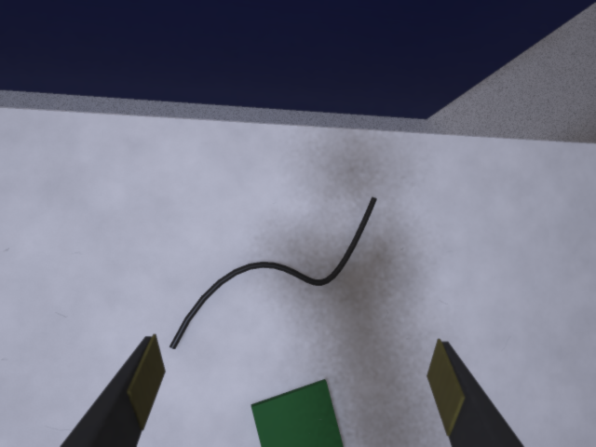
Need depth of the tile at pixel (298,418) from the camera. That's 36.9 centimeters.
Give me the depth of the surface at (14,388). Around 33.2 centimeters.
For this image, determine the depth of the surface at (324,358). Looks like 38.7 centimeters.
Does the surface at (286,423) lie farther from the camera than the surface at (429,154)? no
